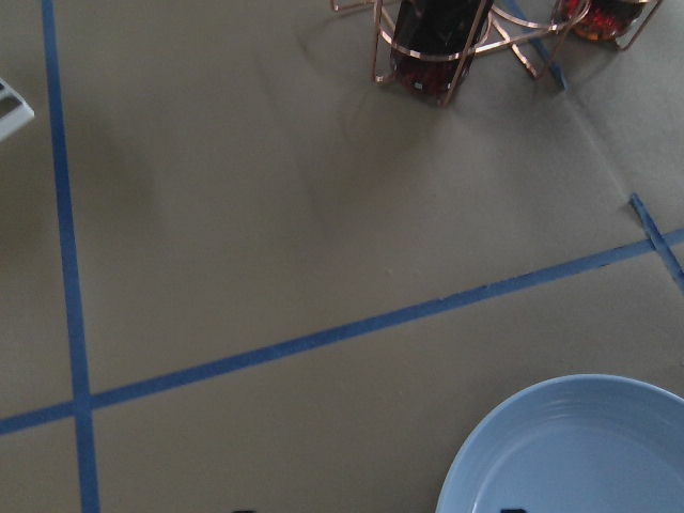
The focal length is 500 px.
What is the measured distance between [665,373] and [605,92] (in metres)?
0.227

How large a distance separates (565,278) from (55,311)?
341 mm

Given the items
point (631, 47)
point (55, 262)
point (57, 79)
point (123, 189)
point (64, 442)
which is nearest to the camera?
point (64, 442)

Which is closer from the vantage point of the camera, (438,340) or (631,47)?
(438,340)

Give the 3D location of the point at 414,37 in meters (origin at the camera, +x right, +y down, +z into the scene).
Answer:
(0.051, -0.158, 0.355)

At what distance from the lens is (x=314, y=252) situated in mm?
344

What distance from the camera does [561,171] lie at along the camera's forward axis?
1.228ft

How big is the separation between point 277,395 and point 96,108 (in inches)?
10.40

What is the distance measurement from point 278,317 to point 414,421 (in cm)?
10.7

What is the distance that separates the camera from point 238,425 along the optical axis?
0.978 feet

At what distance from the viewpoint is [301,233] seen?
34.9 cm

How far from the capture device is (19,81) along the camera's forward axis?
0.394m

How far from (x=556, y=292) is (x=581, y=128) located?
14.3cm

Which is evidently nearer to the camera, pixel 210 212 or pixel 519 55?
pixel 210 212

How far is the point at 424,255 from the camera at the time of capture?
0.345 meters

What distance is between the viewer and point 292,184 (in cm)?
36.4

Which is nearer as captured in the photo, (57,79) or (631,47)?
(57,79)

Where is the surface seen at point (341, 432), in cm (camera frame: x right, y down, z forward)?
(-0.1, 10.4, 29.8)

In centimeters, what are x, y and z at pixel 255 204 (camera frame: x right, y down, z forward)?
(-6.2, -3.9, 35.7)

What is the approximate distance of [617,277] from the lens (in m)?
0.342

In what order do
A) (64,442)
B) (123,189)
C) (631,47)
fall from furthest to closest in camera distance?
(631,47), (123,189), (64,442)

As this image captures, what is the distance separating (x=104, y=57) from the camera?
406 mm

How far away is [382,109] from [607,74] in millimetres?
194
